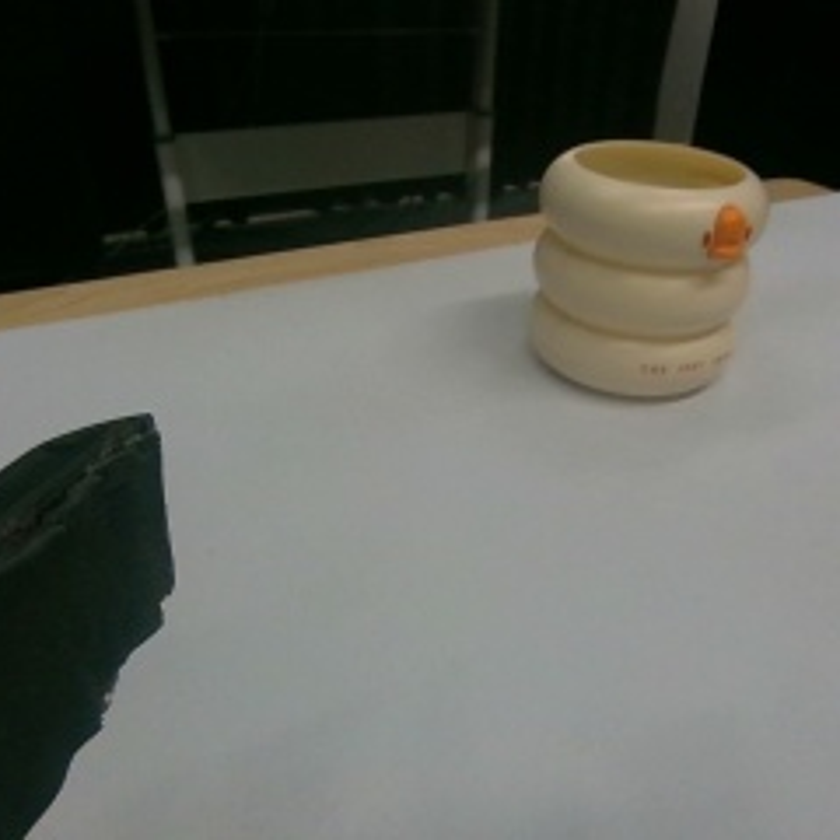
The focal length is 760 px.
(1) Does the width of the cup exceed 5 cm?
Solution: yes
(2) So how far away from us is the cup in this picture?
Solution: Depth: 32.3 cm.
